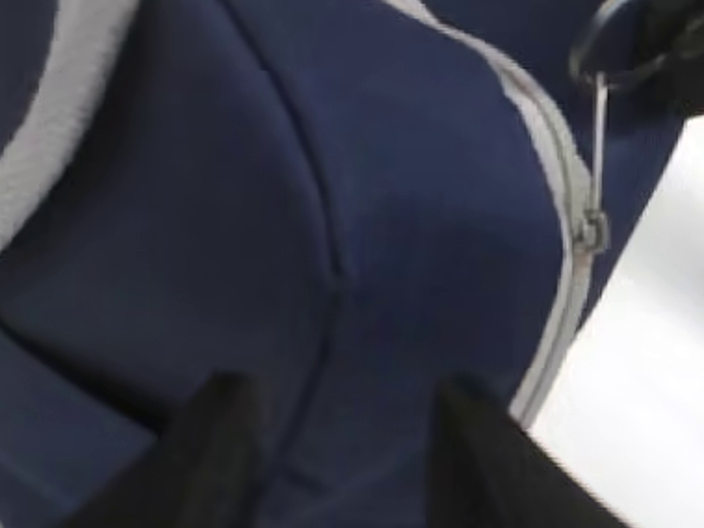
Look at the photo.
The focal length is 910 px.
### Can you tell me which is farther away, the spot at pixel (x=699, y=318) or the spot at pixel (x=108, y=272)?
the spot at pixel (x=699, y=318)

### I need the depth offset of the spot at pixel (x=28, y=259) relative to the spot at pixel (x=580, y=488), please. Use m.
around 0.091 m

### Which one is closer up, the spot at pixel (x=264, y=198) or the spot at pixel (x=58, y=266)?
the spot at pixel (x=264, y=198)

